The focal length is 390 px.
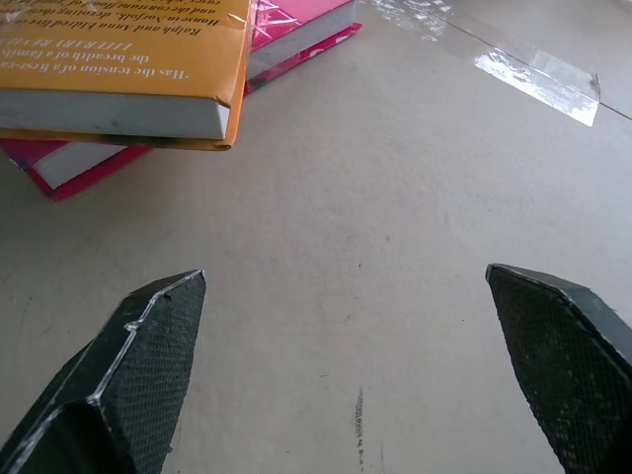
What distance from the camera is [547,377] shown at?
7.5 centimetres

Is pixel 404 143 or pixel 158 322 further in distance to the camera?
pixel 404 143

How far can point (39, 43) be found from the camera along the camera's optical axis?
0.135 metres

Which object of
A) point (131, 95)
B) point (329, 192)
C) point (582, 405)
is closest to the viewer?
point (582, 405)

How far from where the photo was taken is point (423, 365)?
14.3cm

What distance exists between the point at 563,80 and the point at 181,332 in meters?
0.305

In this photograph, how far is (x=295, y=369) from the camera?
138mm

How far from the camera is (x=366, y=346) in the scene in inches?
5.73

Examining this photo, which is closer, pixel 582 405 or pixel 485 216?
pixel 582 405

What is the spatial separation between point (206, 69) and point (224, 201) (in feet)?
0.182

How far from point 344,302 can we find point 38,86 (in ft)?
0.427

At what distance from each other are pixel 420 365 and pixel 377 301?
29mm

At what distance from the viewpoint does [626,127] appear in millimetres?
247

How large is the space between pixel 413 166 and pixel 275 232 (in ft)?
0.271

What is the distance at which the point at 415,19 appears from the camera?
0.280 m

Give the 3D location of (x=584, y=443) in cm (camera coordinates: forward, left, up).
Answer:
(6.5, -4.6, -3.5)

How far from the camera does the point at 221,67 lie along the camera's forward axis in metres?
0.137

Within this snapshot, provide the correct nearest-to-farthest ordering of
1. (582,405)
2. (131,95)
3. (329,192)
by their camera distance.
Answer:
(582,405) → (131,95) → (329,192)

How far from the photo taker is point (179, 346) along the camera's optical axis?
3.23 inches

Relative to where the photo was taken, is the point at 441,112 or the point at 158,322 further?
the point at 441,112

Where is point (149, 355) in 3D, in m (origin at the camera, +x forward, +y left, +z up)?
(0.069, 0.028, -0.021)

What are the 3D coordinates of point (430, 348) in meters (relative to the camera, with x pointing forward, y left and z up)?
(0.148, -0.046, -0.042)

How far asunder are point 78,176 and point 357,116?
0.140 m
